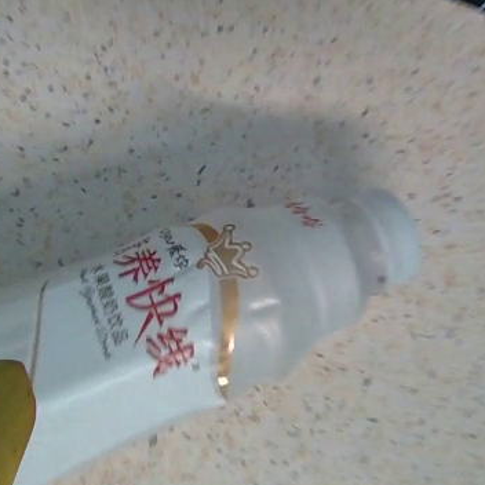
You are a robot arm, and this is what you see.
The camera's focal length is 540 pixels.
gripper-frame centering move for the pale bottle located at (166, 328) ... 39 millimetres to the left; 35 millimetres down
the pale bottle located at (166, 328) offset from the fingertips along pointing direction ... 56 millimetres
